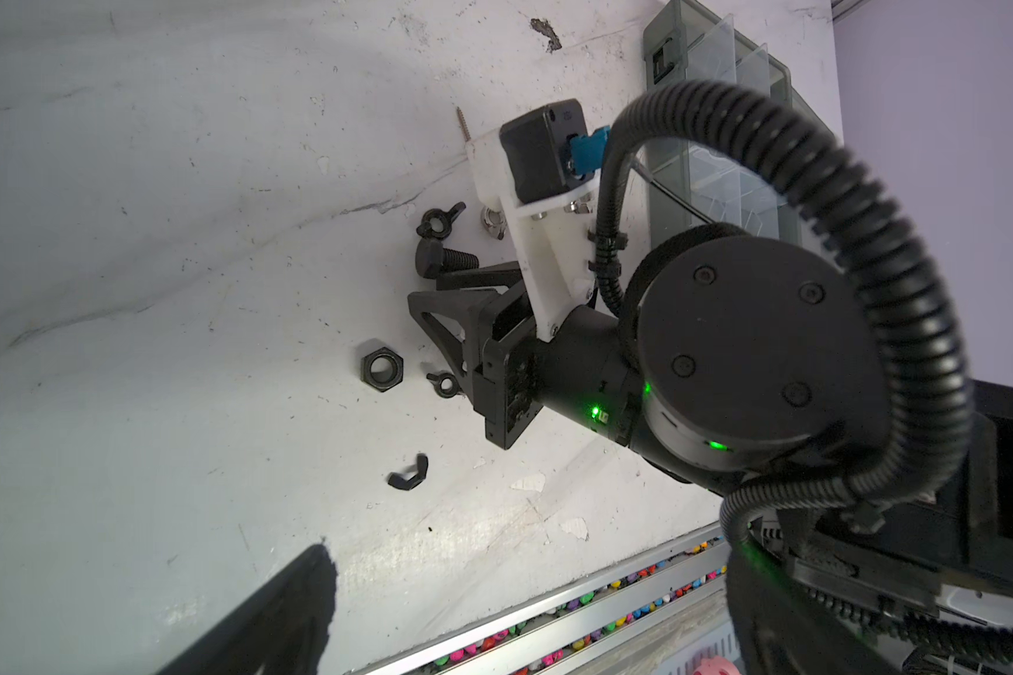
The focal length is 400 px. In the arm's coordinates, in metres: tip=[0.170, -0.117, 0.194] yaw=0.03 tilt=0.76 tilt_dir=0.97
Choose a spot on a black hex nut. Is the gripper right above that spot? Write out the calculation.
Black hex nut: at (383, 351)
Spot straight below the gripper: (388, 464)
Gap right in the picture ≈ -0.007 m
Gap up in the picture ≈ 0.066 m
Picture right, in the arm's axes = (cos(yaw), sin(yaw)) = (cos(0.03), sin(0.03)) = (1.000, 0.030)
Picture up, in the arm's axes = (-sin(yaw), cos(yaw)) = (-0.030, 1.000)
Move = gap right · picture right + gap up · picture up = -0.007 · (1.000, 0.030) + 0.066 · (-0.030, 1.000) = (-0.009, 0.066) m
New position = tip + move = (0.170, -0.117) + (-0.009, 0.066) = (0.161, -0.051) m
Length of the move = √((-0.009)² + 0.066²) = 0.067 m
Lined up (within 0.02 m)? 0.067 ≥ 0.02, so no
